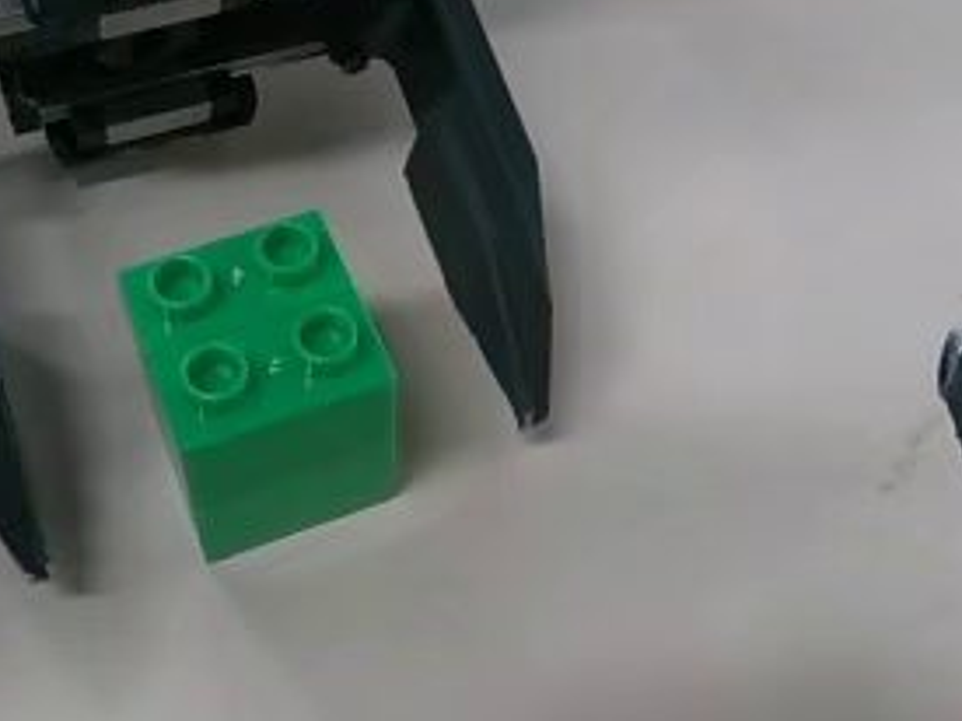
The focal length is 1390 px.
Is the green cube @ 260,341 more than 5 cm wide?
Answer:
no
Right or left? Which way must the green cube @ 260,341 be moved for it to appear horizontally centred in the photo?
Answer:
right
